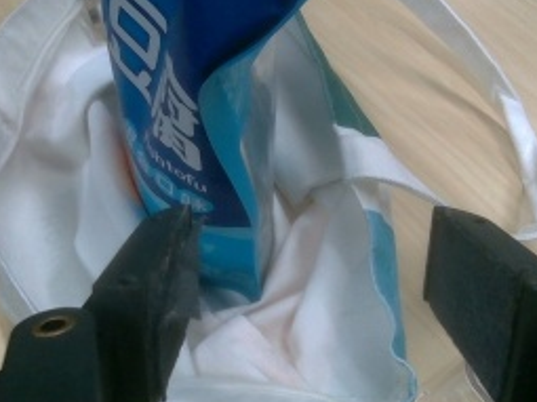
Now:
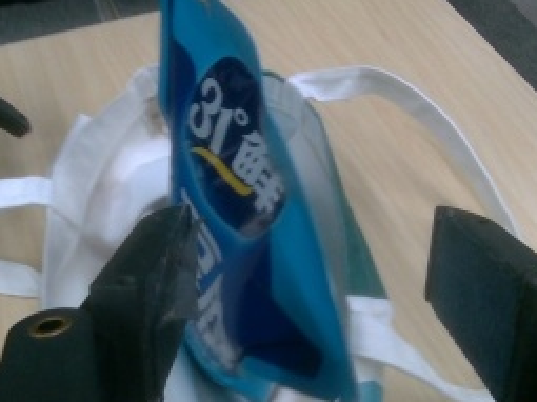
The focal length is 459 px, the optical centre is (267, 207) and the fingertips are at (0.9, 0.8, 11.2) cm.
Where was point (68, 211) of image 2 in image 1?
[0, 103]
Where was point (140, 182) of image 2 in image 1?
[82, 76]
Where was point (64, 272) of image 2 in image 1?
[1, 176]
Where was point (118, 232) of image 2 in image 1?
[65, 133]
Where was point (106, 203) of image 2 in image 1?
[49, 110]
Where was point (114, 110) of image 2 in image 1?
[43, 1]
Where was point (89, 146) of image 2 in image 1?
[18, 40]
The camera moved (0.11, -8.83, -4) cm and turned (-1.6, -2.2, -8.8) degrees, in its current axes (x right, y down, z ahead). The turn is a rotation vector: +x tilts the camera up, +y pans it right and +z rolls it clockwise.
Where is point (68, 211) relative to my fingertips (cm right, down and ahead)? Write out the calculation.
In image 1: (0, 103)
Lens distortion: small
Corrected for the turn = (0, 103) rotated by (1.6, 2.2, 8.8) degrees = (41, 54)
Shift in y = 54 - 211 = -157 px
Pixels from centre = 54 - 207 = -153 px
Depth = (focal length · move down - pixels from centre · move ahead) / shift = (459 · (-8.83) - (-153) · (-4)) / (-157) = (-4052.97 - 612) / (-157) = -4664.97 / (-157) = 29.7 cm
Right of the camera = (x - centre x) · depth / focal length = (68 - 267) · 29.7 / 459 = -12.9 cm
Down from the camera = (y - centre y) · depth / focal length = (211 - 207) · 29.7 / 459 = 0.3 cm
Offset = (right, down, depth) - fingertips = (-12.9, 0.3, 29.7) - (0.9, 0.8, 11.2) = (-13.8, -0.5, 18.5) cm
If I closed now, would that point be between the fingertips? no
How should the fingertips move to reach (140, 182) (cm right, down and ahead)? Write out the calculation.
In image 1: (82, 76)
Lens distortion: small
Corrected for the turn = (82, 76) rotated by (1.6, 2.2, 8.8) degrees = (123, 39)
Shift in y = 39 - 182 = -143 px
Pixels from centre = 39 - 207 = -168 px
Depth = (focal length · move down - pixels from centre · move ahead) / shift = (459 · (-8.83) - (-168) · (-4)) / (-143) = (-4052.97 - 672) / (-143) = -4724.97 / (-143) = 33.0 cm
Right of the camera = (x - centre x) · depth / focal length = (140 - 267) · 33.0 / 459 = -9.1 cm
Down from the camera = (y - centre y) · depth / focal length = (182 - 207) · 33.0 / 459 = -1.8 cm
Offset = (right, down, depth) - fingertips = (-9.1, -1.8, 33.0) - (0.9, 0.8, 11.2) = (-10.0, -2.6, 21.8) cm
If I closed now, would that point be between the fingertips? no
